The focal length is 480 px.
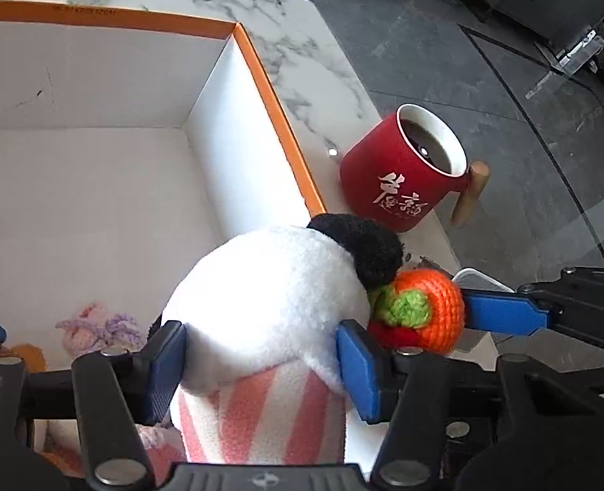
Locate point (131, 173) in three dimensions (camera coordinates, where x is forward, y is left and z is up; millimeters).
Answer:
(336, 124, 52)

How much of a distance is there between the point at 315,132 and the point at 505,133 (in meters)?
1.558

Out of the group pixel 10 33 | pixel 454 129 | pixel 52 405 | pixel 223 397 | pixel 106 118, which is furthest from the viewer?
pixel 454 129

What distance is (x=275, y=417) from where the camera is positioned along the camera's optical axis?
12.7cm

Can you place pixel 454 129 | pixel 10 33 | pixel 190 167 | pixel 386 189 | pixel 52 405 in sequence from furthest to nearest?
pixel 454 129, pixel 386 189, pixel 190 167, pixel 10 33, pixel 52 405

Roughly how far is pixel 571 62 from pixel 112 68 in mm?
3691

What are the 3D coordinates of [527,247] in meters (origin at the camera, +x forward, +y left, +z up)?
(1.430, -0.720, -0.015)

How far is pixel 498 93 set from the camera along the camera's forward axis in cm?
195.8

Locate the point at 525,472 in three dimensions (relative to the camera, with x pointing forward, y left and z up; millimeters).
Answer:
(59, -32, -33)

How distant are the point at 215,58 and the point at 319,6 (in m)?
1.353

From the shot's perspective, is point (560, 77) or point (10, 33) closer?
point (10, 33)

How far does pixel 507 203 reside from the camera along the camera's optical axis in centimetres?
148.6

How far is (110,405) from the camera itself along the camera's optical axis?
0.078 meters

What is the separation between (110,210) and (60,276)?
62mm

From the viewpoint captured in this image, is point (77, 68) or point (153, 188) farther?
point (153, 188)

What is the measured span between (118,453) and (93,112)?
1.015ft

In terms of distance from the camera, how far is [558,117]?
2317 millimetres

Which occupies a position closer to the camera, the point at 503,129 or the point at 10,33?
the point at 10,33

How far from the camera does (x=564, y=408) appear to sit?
80 mm

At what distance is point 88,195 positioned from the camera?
0.310 m

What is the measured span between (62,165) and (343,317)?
0.254m

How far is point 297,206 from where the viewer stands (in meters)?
0.270

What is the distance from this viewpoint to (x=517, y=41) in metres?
2.690
